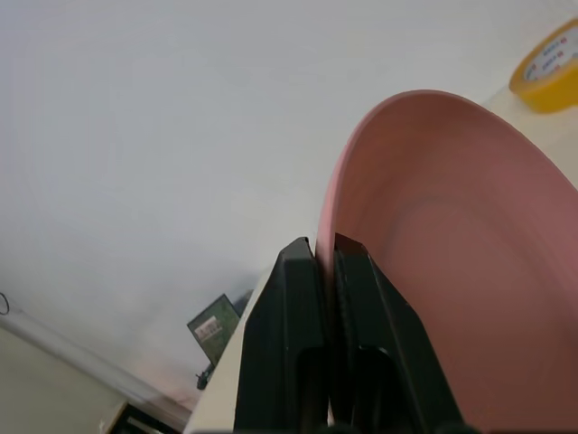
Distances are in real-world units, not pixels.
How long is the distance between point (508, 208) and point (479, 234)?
0.027 meters

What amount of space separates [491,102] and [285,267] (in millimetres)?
568

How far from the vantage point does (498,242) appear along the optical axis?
0.592ft

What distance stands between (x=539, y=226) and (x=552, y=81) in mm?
297

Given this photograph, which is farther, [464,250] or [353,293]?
[464,250]

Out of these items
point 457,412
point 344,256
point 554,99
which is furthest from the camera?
point 554,99

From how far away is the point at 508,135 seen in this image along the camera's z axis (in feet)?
0.580

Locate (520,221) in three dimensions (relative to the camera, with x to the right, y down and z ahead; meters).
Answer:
(0.124, 0.002, 0.186)

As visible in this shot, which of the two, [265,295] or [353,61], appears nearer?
[265,295]

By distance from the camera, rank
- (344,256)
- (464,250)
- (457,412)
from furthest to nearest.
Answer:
(464,250), (344,256), (457,412)

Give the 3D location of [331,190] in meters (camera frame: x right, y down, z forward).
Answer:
(0.012, -0.007, 0.091)

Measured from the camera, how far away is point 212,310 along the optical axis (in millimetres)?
1085

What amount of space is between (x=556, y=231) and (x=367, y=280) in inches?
6.70

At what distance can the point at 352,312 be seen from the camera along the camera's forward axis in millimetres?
66

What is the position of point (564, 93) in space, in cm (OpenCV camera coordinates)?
(30.5, -13.6, 38.8)

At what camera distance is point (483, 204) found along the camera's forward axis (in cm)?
18.1

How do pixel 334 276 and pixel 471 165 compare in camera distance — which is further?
pixel 471 165

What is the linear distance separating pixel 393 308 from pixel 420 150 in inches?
4.23

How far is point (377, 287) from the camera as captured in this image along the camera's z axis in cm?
7.0

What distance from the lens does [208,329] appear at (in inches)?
44.33

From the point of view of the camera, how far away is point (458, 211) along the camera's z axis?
17.3cm

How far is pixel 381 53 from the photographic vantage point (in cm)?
55.2

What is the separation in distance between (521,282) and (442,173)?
0.228 ft
